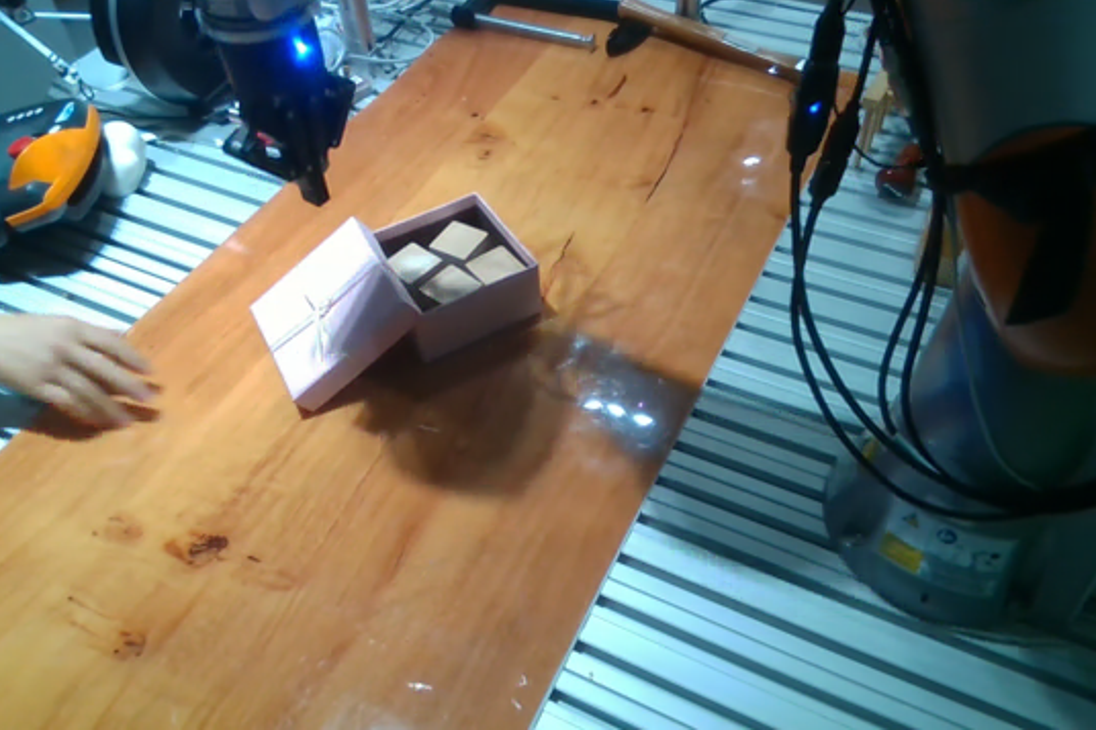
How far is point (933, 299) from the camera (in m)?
0.708
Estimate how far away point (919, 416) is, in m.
0.692
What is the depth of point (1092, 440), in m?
0.651
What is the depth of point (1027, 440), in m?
0.650
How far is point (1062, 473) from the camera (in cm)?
65.2
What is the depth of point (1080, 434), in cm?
64.8
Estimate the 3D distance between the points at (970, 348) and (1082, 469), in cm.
11.1
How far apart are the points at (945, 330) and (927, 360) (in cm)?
2.6
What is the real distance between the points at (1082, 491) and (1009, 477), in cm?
5.9
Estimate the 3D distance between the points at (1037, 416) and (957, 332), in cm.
7.8
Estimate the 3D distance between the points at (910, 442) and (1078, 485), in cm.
11.3
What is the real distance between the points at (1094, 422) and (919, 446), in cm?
11.5
